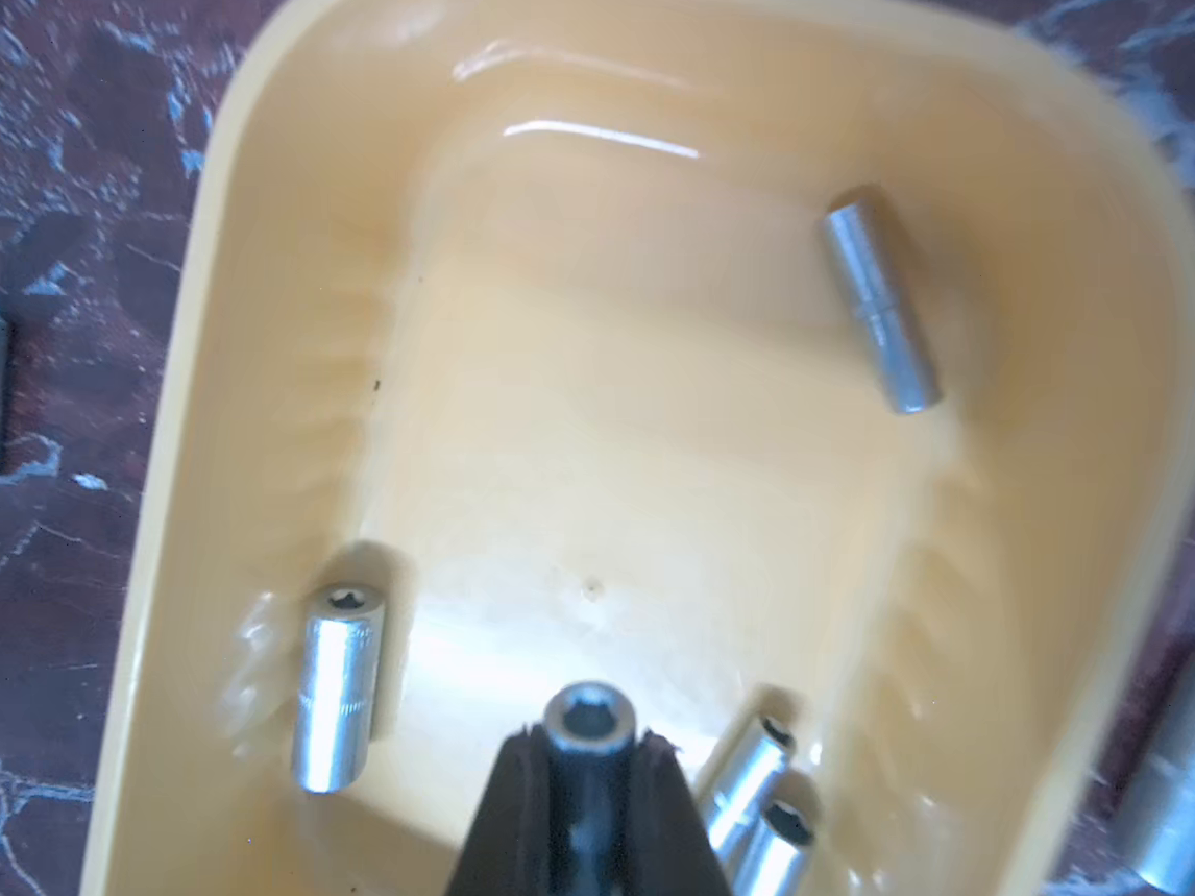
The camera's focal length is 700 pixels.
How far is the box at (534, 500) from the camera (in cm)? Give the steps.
Actual size ≈ 16.9 cm
Endpoints: (153, 436), (1155, 605)
Size in pixels = √((1155 - 153)² + (605 - 436)²) = 1016 px
Distance from the camera = focal length × actual size / size in pixels = 700 × 16.9 / 1016 = 11.6 cm
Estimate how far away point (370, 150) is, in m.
0.150
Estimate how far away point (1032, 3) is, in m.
0.157
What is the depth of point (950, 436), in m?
0.161
